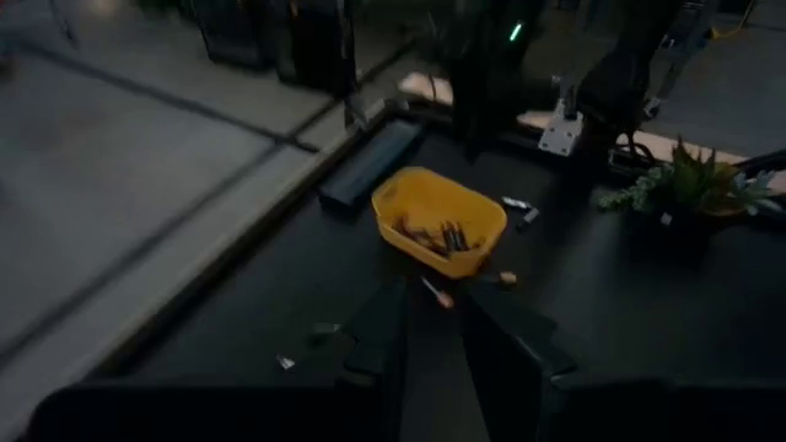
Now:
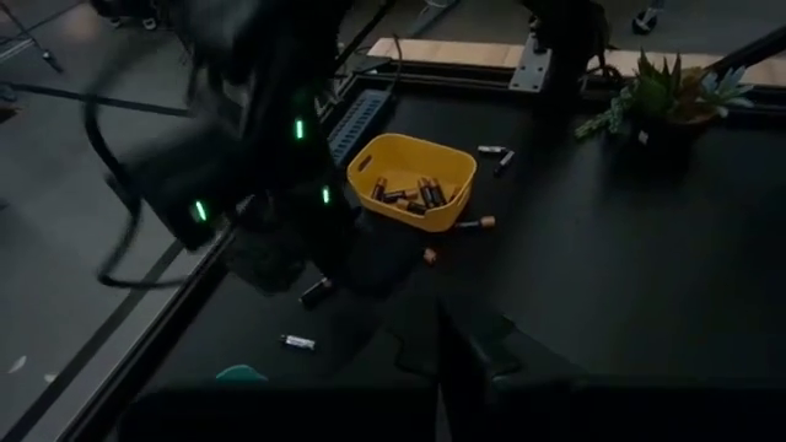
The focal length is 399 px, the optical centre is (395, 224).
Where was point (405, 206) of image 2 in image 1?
[426, 246]
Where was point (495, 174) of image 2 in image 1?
[518, 230]
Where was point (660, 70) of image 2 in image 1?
[694, 159]
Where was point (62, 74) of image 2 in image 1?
[71, 41]
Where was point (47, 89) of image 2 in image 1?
[54, 53]
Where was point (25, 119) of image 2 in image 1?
[27, 83]
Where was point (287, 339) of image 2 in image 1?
[283, 362]
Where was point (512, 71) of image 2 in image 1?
[541, 131]
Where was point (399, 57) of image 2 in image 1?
[433, 95]
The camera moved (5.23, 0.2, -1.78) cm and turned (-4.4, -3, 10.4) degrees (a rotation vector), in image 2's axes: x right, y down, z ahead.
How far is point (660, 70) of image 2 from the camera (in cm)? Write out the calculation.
In image 1: (694, 159)
Lens distortion: small
Without the rotation = (694, 159) rotated by (4.4, 3, -10.4) degrees = (714, 65)
Parallax in x = 714 - 660 = 54 px
Pixels from centre = 714 - 395 = 319 px
Depth = (focal length · move right - pixels from centre · move ahead) / parallax = (399 · 5.23 - 319 · (-1.78)) / 54 = (2086.77 - (-567.82)) / 54 = 2654.59 / 54 = 49.2 cm
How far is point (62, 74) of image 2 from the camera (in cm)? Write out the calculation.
In image 1: (71, 41)
Lens distortion: small
Without the rotation = (71, 41) rotated by (4.4, 3, -10.4) degrees = (65, 72)
Parallax in x = 65 - 62 = 3 px, too small to triangulate
Depth by eye ≈ 312.6 cm
